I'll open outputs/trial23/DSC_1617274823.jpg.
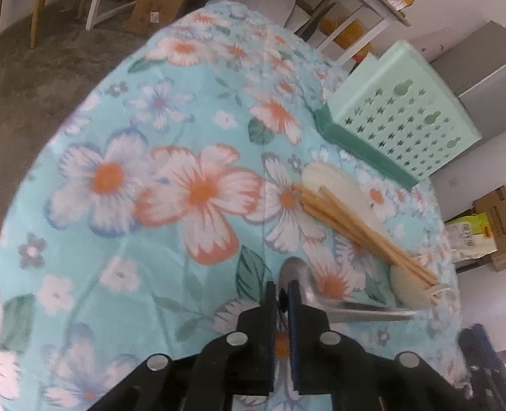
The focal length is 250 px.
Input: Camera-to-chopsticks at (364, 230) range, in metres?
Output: 0.180 metres or so.
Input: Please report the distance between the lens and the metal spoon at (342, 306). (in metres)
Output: Maybe 0.136 metres.
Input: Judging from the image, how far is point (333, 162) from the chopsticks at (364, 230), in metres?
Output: My estimate is 0.082 metres.
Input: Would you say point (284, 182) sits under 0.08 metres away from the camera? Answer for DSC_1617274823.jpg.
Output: no
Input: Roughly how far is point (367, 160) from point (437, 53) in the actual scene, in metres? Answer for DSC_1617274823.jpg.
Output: I'd say 2.169 metres.
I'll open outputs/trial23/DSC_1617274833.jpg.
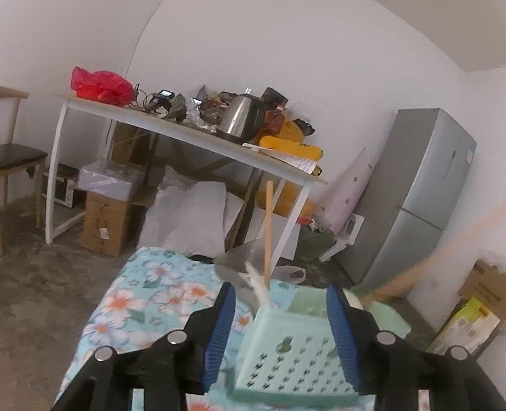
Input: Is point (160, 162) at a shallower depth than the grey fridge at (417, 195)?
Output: no
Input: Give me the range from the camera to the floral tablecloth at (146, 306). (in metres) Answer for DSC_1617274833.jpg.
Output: I'd estimate 0.311 metres.
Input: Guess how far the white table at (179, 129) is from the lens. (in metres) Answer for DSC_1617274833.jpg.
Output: The white table at (179, 129) sits about 0.823 metres away.
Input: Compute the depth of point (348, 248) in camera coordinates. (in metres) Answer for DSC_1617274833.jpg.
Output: 2.110 metres, roughly.
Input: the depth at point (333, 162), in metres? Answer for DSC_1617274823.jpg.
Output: Looks like 0.235 metres.
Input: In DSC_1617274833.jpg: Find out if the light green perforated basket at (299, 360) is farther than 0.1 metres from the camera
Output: yes
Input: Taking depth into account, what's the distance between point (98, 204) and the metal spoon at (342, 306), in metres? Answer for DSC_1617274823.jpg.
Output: It's about 0.145 metres.
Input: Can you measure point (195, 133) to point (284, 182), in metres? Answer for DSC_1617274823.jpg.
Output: Somewhere around 0.068 metres.
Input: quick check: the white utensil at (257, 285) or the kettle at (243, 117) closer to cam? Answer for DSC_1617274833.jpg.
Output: the white utensil
